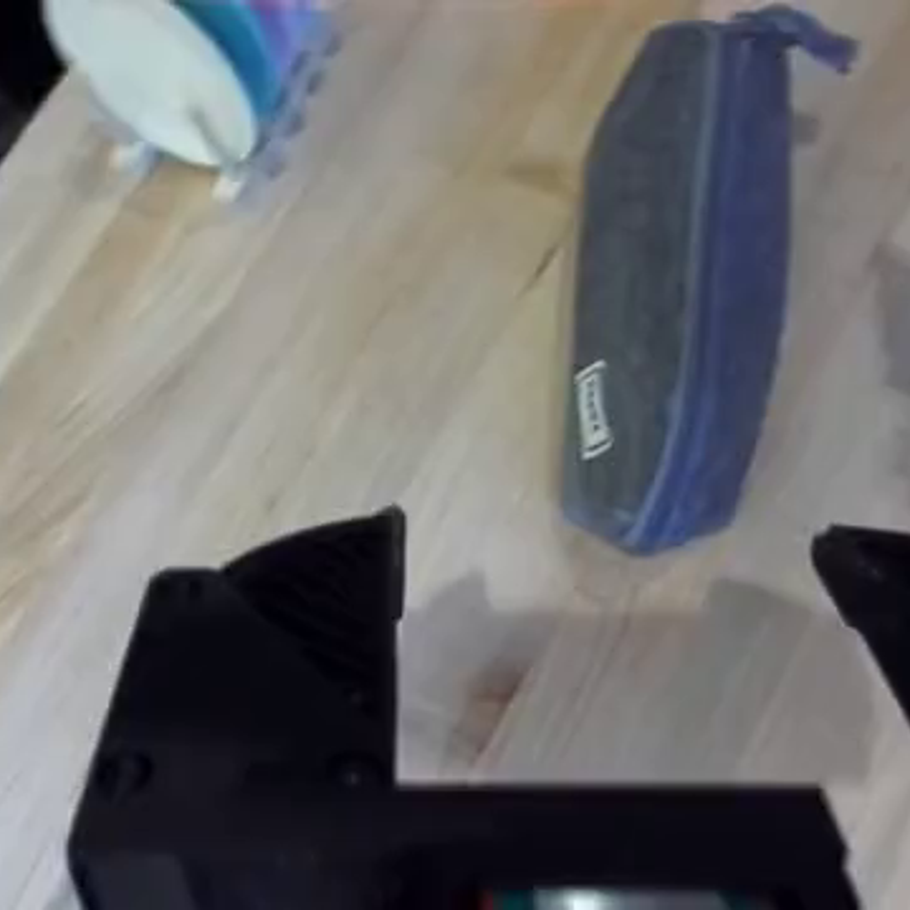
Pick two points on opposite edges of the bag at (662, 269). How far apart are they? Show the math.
Physical size: about 9.3 cm
Endpoints: (577, 249), (785, 300)
Size in pixels = sqrt((785 - 577)^2 + (300 - 249)^2) = 214 px
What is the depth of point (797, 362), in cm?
41.1
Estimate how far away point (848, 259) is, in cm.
41.6
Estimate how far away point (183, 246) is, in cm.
48.5
